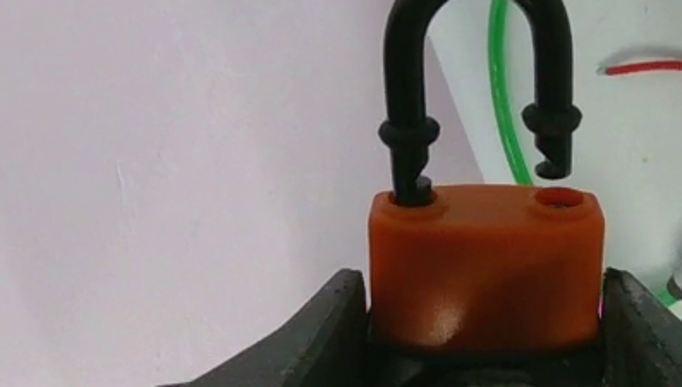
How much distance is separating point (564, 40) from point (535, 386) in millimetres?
57

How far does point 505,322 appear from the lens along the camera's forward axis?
0.121 meters

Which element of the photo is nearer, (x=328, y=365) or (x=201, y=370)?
(x=328, y=365)

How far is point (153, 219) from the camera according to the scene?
77.4cm

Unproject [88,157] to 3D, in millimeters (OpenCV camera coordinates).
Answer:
(-237, -35, 778)

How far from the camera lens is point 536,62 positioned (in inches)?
4.75

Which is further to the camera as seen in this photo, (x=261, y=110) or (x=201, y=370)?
(x=261, y=110)

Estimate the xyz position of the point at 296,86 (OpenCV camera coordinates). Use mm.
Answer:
(-44, -114, 818)

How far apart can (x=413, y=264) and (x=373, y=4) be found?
75.8 cm

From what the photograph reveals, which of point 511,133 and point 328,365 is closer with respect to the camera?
point 328,365

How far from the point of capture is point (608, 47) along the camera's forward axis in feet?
1.502

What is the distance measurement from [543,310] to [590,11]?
396 mm

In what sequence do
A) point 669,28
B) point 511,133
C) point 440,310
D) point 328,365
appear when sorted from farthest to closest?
1. point 511,133
2. point 669,28
3. point 440,310
4. point 328,365

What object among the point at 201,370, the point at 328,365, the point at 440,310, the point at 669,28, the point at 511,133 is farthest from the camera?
the point at 201,370

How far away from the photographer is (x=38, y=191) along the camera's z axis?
0.766m

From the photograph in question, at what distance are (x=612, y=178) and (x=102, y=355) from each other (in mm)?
503

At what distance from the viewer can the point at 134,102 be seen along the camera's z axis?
79.3 cm

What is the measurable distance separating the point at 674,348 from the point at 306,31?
0.766 m

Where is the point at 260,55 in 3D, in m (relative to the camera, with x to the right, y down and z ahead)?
(-0.081, -0.145, 0.819)

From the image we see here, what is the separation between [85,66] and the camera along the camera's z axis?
0.794 m

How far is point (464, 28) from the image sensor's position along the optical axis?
67.8cm

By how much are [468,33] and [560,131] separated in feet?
1.872

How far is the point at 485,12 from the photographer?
0.623m
